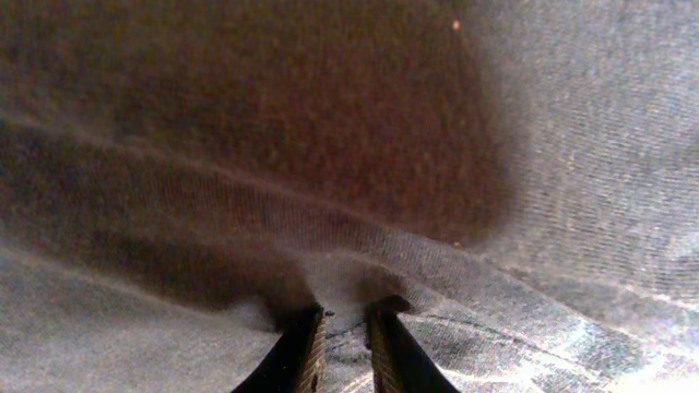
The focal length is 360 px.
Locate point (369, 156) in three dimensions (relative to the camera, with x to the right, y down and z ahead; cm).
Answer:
(0.3, -0.7, 5.9)

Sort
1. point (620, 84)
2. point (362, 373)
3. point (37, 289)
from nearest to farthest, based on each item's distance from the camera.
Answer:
point (620, 84), point (37, 289), point (362, 373)

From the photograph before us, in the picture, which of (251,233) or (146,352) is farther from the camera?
(146,352)

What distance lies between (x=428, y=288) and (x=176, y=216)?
5.5cm

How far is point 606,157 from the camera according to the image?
0.206 ft

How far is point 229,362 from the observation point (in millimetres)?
95

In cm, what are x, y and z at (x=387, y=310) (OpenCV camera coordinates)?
(0.9, 2.8, 8.9)

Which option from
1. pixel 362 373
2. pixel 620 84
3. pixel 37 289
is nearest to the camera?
pixel 620 84

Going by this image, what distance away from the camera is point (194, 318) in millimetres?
83

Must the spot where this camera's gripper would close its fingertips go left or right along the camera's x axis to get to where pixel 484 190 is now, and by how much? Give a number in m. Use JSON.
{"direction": "right", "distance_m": 0.025}

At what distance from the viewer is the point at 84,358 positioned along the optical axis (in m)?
0.092

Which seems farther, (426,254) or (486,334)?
(486,334)

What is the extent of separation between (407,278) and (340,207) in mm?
26

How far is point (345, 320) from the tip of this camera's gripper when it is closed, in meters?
0.009

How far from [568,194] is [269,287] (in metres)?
0.063

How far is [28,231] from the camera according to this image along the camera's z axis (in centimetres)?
6.7

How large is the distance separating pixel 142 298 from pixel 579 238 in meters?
0.094

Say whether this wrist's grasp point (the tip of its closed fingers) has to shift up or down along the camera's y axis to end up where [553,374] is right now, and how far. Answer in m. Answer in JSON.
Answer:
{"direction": "down", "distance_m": 0.021}

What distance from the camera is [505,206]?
0.213 ft

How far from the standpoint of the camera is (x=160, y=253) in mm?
70

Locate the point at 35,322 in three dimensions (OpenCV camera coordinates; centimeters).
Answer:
(-7.5, 3.0, 8.3)

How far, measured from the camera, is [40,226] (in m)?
0.066

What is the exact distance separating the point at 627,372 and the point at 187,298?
0.133m

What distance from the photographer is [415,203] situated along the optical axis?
0.064 meters

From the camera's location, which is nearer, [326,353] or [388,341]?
[388,341]

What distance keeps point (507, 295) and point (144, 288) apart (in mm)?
81

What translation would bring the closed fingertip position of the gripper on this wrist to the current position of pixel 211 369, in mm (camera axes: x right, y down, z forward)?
(-37, 13, 1)
